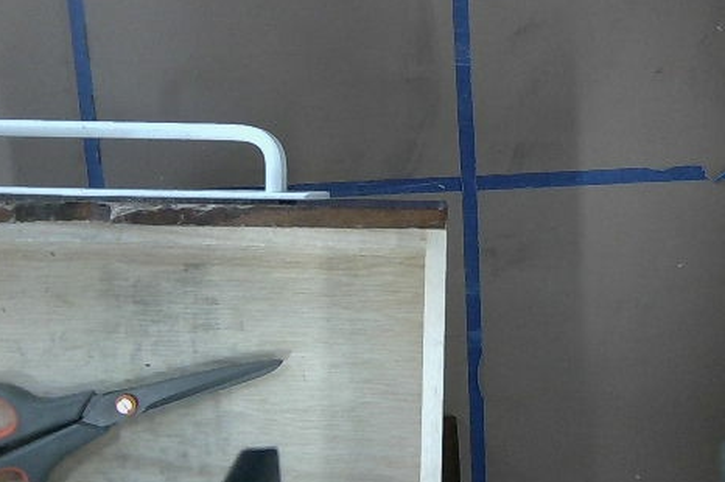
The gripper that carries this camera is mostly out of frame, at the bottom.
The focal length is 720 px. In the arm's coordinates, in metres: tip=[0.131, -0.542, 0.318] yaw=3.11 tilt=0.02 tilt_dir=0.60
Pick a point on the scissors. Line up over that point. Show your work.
Scissors: at (14, 457)
Where the gripper would land: (469, 231)
Offset right in the picture ≈ -0.226 m
Offset up in the picture ≈ -0.088 m
Picture right, in the arm's axes = (cos(yaw), sin(yaw)) = (cos(3.11), sin(3.11)) = (-1.000, 0.032)
Picture up, in the arm's axes = (-sin(yaw), cos(yaw)) = (-0.032, -1.000)
Move = offset right × picture right + offset up × picture up = -0.226 × (-1.000, 0.032) + (-0.088) × (-0.032, -1.000) = (0.229, 0.081) m
Target = tip + move = (0.131, -0.542) + (0.229, 0.081) = (0.360, -0.461) m
Distance to move = √(0.229² + 0.081²) = 0.243 m
Already lined up (within 0.02 m)? 0.243 ≥ 0.02, so no
